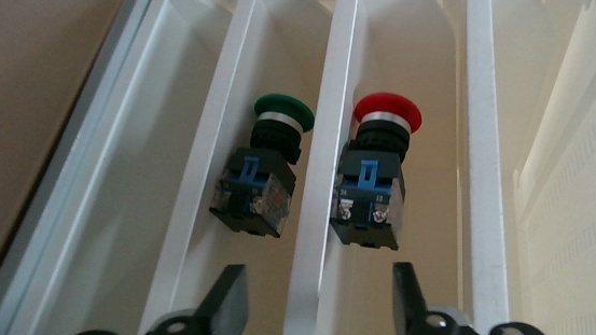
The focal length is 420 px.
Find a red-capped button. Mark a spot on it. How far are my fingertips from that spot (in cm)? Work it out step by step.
Where the fingertips would meet: pixel (320, 284), depth ≈ 16.4 cm
Red-capped button: pixel (388, 102), depth ≈ 22.0 cm
Ahead = object depth − fingertip depth = 22.0 − 16.4 = 5.6 cm
Right of the fingertips ≈ 3.2 cm
Down from the fingertips ≈ -7.5 cm
Straight-line distance = √(ahead² + right² + down²) = √(5.6² + 3.2² + (-7.5)²) = 9.9 cm
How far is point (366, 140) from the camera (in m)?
0.21
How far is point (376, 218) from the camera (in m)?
0.18
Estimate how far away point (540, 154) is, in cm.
36.5
